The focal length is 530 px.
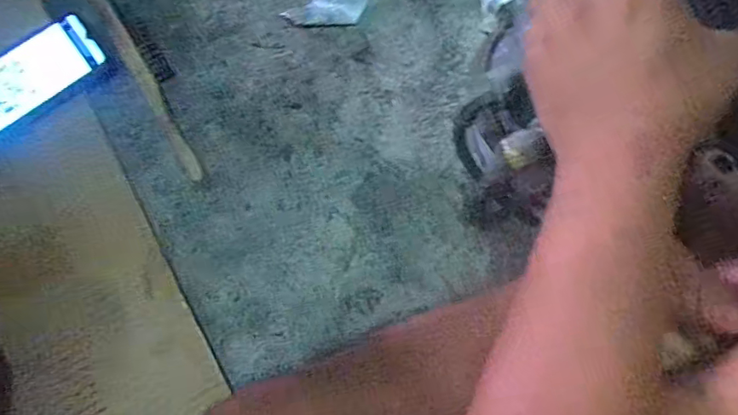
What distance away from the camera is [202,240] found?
476mm

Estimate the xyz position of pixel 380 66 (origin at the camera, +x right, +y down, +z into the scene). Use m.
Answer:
(0.011, -0.140, 0.525)

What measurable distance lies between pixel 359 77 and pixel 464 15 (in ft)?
0.422

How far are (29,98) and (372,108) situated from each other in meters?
0.323

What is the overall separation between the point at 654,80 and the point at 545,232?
0.088 m

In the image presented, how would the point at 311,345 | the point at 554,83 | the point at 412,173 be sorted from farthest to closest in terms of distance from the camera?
the point at 412,173
the point at 311,345
the point at 554,83

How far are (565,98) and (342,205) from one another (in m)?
0.241

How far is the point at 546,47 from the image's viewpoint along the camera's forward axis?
11.69 inches

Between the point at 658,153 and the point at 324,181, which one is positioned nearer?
the point at 658,153

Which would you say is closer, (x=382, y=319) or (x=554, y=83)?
(x=554, y=83)

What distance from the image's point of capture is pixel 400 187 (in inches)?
19.40

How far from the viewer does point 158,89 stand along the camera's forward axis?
0.494 m

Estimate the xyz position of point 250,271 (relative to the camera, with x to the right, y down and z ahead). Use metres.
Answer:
(-0.105, 0.057, 0.470)

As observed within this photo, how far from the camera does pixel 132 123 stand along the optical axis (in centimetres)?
49.2

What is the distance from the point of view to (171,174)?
487 mm

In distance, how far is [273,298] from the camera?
1.519 feet

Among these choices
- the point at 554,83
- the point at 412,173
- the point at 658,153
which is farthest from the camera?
the point at 412,173

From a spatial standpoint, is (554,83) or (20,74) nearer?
(554,83)

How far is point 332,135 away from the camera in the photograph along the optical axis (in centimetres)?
50.4

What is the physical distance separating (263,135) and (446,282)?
217mm

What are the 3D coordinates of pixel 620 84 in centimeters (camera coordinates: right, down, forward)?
(12.5, -6.1, 27.0)

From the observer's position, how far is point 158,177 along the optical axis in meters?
0.487

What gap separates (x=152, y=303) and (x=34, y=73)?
0.248 m
